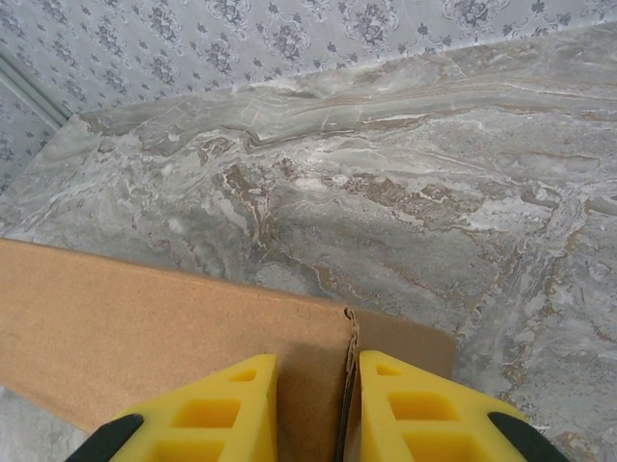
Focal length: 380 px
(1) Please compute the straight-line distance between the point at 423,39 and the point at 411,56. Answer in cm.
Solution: Around 2.6 cm.
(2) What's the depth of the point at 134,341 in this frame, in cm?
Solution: Around 12.9 cm.
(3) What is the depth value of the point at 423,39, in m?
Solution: Around 0.445 m.
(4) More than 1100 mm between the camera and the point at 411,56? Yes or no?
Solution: No.
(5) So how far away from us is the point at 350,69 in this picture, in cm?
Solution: Around 46.9 cm.
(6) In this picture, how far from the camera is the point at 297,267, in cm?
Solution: Around 31.9 cm.
